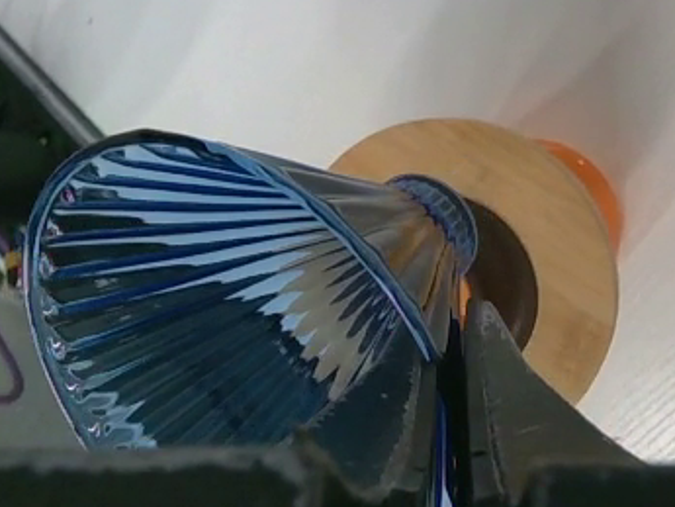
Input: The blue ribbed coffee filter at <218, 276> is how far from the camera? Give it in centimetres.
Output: About 18.2 centimeters.
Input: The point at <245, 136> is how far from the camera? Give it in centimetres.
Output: About 46.0 centimeters.
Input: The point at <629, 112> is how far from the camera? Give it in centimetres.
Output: About 35.1 centimeters.
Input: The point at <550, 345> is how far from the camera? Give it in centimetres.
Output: About 24.9 centimeters.
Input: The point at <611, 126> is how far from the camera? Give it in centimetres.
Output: About 35.7 centimeters.
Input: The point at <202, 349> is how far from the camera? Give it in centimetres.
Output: About 18.1 centimeters.
